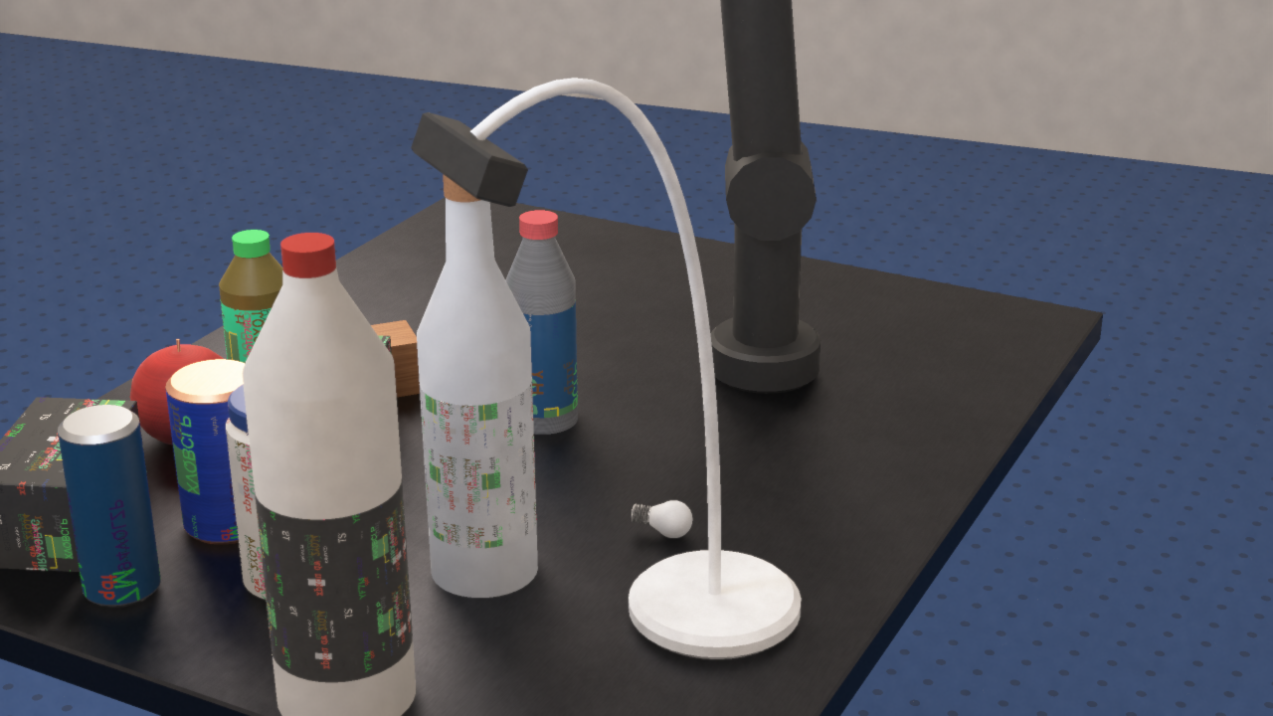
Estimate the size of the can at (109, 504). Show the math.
Real span ≈ 14.0 cm
Edges: (95, 405), (124, 605)
Span in the image = √((124 - 95)² + (605 - 405)²) = 202 px
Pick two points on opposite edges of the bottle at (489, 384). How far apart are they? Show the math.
Real span ≈ 7.4 cm
Edges: (420, 387), (531, 383)
Span in the image = √((531 - 420)² + (387 - 383)²) = 111 px
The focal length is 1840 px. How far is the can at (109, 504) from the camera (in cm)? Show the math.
Depth = focal length · real span / span in the image = 1840 · 14.0 / 202 = 127.5 cm
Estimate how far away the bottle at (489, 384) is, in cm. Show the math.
Depth = focal length · real span / span in the image = 1840 · 7.4 / 111 = 122.7 cm
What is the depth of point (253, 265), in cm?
152.3
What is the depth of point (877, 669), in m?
2.317
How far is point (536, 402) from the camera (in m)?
1.485
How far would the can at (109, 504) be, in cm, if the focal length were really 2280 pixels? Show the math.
Depth = focal length · real span / span in the image = 2280 · 14.0 / 202 = 158.0 cm
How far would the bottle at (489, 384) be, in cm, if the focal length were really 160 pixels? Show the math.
Depth = focal length · real span / span in the image = 160 · 7.4 / 111 = 10.7 cm
